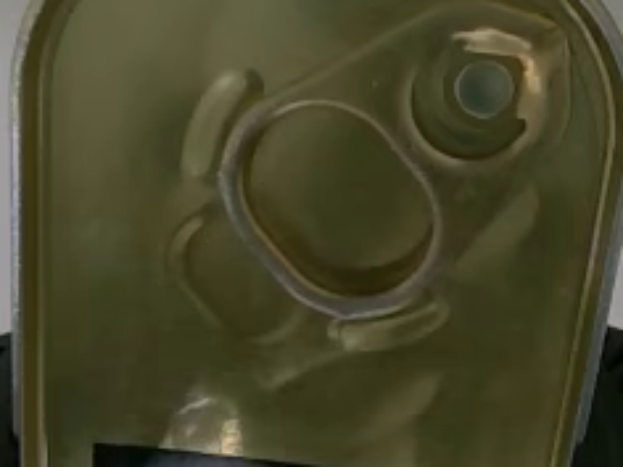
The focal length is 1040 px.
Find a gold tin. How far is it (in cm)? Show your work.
Location: (326, 141)
Opposite edges: (20, 335), (585, 410)
Apparent span = √((585 − 20)² + (410 − 335)²) = 570 px
Actual span ≈ 5.2 cm
Distance from the camera = focal length × actual span ÷ apparent span = 1040 × 5.2 ÷ 570 = 9.5 cm
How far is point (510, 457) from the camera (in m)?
0.095
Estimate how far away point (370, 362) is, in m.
0.094
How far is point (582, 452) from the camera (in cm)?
9.6
